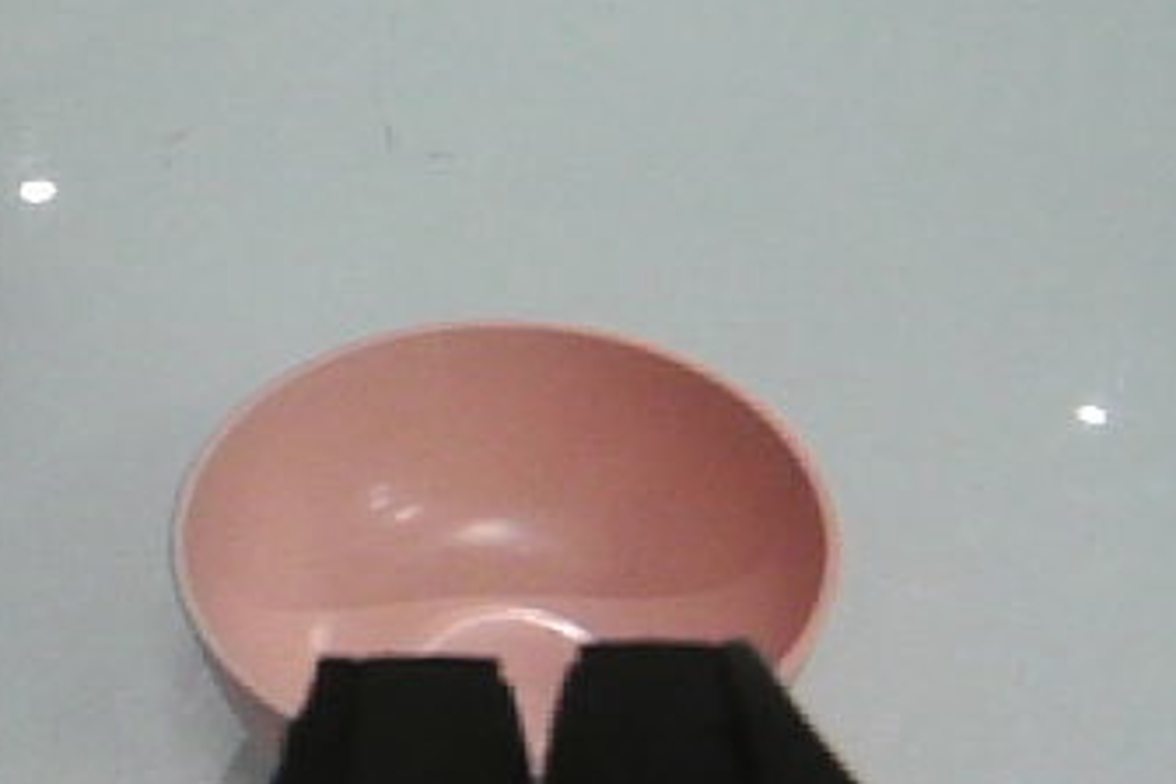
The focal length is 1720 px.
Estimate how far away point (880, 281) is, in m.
0.521
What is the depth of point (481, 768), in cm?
9.6
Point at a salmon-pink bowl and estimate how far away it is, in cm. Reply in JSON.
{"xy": [519, 491], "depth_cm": 40.9}
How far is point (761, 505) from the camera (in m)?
0.381
